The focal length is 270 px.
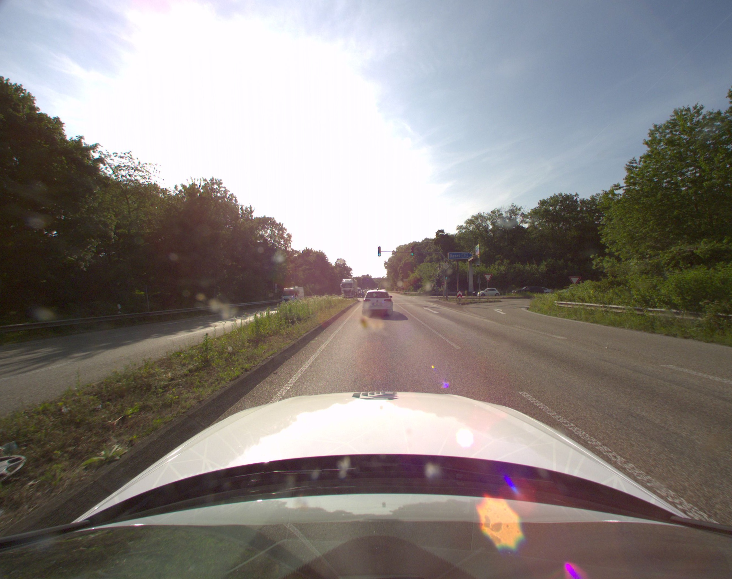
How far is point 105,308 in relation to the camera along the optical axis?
64.6ft

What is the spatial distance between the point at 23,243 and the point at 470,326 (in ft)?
73.7

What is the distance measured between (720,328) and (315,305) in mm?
15969

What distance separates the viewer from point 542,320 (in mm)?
13126

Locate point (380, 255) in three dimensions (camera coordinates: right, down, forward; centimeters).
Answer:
(110, -374, 3214)

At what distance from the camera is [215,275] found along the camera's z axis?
34.0m

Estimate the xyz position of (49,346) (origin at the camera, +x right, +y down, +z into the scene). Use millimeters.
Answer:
(-11465, 2057, 9752)

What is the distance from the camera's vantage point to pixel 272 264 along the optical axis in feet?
150

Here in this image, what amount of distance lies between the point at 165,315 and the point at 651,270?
30.4 metres

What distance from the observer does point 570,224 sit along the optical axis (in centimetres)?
6729

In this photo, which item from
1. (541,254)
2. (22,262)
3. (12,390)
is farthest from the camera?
(541,254)

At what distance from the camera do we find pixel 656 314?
9.82m

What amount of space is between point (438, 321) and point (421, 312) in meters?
4.65

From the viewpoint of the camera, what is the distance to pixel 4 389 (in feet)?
15.0

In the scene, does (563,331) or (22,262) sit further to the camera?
(22,262)

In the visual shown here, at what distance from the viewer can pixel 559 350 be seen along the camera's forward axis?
672 centimetres

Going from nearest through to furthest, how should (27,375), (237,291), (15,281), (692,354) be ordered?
(27,375), (692,354), (15,281), (237,291)

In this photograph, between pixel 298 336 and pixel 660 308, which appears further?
pixel 660 308

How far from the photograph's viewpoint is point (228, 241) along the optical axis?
105 ft

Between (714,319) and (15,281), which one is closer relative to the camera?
(714,319)

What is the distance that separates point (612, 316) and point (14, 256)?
29122mm

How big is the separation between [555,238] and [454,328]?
71737 mm

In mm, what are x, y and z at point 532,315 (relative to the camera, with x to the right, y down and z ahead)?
(9481, 1592, 16107)
